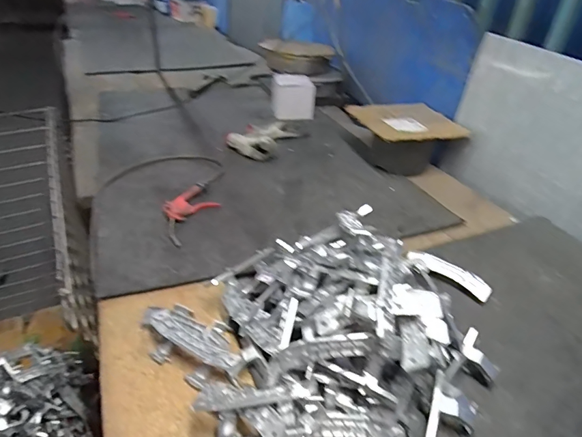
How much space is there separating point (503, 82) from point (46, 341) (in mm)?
1522

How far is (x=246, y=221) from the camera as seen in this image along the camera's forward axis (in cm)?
88.9

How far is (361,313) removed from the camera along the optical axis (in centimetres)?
48.2

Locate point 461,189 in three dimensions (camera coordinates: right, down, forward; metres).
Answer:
(0.472, -0.080, 1.089)

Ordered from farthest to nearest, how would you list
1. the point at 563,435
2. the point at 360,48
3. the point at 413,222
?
the point at 360,48
the point at 413,222
the point at 563,435

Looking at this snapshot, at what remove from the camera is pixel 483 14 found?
3.499 feet

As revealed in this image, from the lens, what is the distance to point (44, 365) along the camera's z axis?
1.096 metres

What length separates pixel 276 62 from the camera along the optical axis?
152.7 centimetres

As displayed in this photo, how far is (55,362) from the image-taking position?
113.0 centimetres

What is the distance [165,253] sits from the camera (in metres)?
0.760

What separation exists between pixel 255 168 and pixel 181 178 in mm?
201

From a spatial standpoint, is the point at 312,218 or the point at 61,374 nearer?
the point at 312,218

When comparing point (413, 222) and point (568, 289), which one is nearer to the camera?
point (568, 289)

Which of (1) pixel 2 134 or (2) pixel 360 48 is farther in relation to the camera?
(2) pixel 360 48

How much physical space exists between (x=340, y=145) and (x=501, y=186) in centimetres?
47.9

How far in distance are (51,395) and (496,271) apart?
3.792 ft

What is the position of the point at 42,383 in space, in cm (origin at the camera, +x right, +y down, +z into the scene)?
(-67.7, 44.9, 107.0)

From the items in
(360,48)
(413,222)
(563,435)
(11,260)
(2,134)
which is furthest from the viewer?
(360,48)

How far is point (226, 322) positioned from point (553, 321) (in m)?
0.560

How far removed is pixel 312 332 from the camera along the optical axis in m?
0.506

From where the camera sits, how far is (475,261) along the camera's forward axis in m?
0.809

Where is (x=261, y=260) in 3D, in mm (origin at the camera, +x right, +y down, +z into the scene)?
(-53, 76, 711)

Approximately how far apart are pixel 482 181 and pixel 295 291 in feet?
2.609
